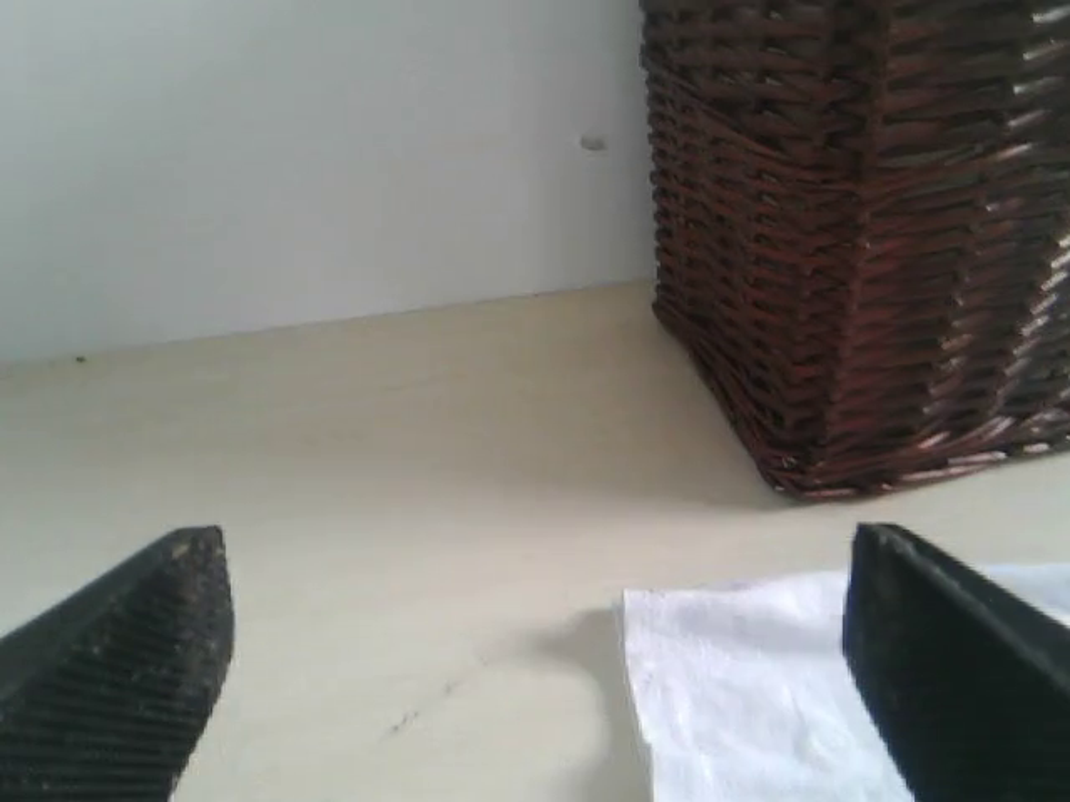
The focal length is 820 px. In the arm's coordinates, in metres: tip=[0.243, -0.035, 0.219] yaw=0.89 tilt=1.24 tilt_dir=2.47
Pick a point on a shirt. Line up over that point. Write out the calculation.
Shirt: pixel (753, 685)
Going straight down, the gripper lands: below the picture
Offset right in the picture ≈ 0.088 m
Offset up in the picture ≈ 0.124 m
Picture right, in the arm's axes = (cos(yaw), sin(yaw)) = (cos(0.89), sin(0.89)) = (0.629, 0.777)
Picture up, in the arm's axes = (-sin(yaw), cos(yaw)) = (-0.777, 0.629)
Move = offset right × picture right + offset up × picture up = 0.088 × (0.629, 0.777) + 0.124 × (-0.777, 0.629) = (-0.041, 0.146) m
Target = tip + move = (0.243, -0.035) + (-0.041, 0.146) = (0.202, 0.111) m
Distance to move = √((-0.041)² + 0.146²) = 0.152 m
Lined up before moving (within 0.02 m)? 0.152 ≥ 0.02, so no
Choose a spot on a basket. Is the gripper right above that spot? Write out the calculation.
Basket: pixel (870, 234)
Going straight down, the gripper lands: below the picture
Offset right in the picture ≈ 0.140 m
Offset up in the picture ≈ 0.240 m
Picture right, in the arm's axes = (cos(yaw), sin(yaw)) = (cos(0.89), sin(0.89)) = (0.629, 0.777)
Picture up, in the arm's axes = (-sin(yaw), cos(yaw)) = (-0.777, 0.629)
Move = offset right × picture right + offset up × picture up = 0.140 × (0.629, 0.777) + 0.240 × (-0.777, 0.629) = (-0.098, 0.260) m
Target = tip + move = (0.243, -0.035) + (-0.098, 0.260) = (0.145, 0.225) m
Distance to move = √((-0.098)² + 0.260²) = 0.278 m
Lined up (within 0.02 m)? 0.278 ≥ 0.02, so no
